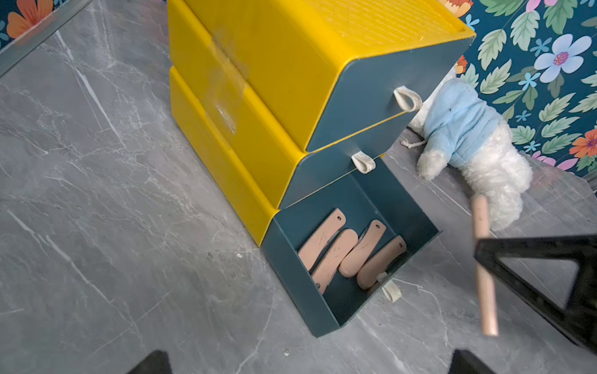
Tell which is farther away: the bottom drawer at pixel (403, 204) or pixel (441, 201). Pixel (441, 201)
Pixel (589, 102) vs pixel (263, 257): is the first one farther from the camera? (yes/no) Yes
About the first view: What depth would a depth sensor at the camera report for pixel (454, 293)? 38 centimeters
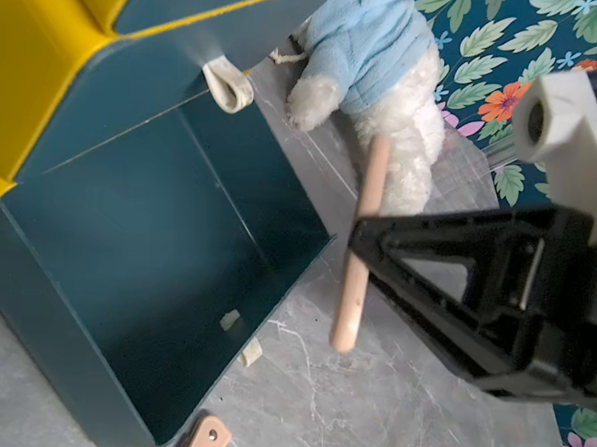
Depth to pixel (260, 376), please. 30 centimeters
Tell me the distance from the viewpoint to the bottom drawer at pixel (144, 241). 27 centimeters
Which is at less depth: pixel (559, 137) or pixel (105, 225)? Pixel (559, 137)
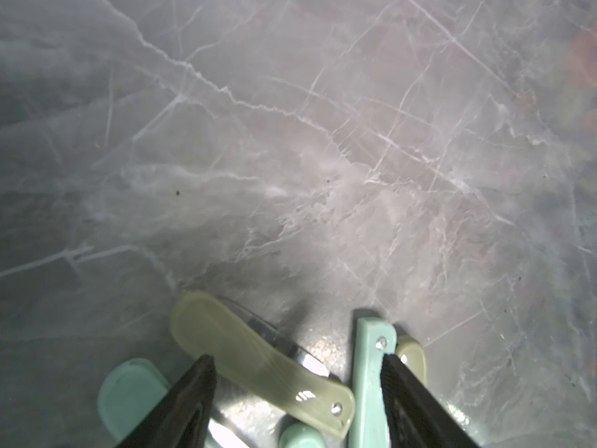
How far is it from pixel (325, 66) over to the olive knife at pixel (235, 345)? 15 centimeters
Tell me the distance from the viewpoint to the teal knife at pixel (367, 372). 13 centimeters
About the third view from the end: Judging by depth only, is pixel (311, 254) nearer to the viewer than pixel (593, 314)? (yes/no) No
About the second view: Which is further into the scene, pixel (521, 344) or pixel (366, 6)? Pixel (366, 6)
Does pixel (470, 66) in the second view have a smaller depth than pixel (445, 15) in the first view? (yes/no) No
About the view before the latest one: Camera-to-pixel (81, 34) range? 10 centimeters
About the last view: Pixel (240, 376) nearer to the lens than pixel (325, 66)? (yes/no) Yes
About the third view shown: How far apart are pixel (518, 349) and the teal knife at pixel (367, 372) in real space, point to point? 13 centimeters
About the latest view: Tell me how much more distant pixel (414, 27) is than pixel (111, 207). 7 centimeters
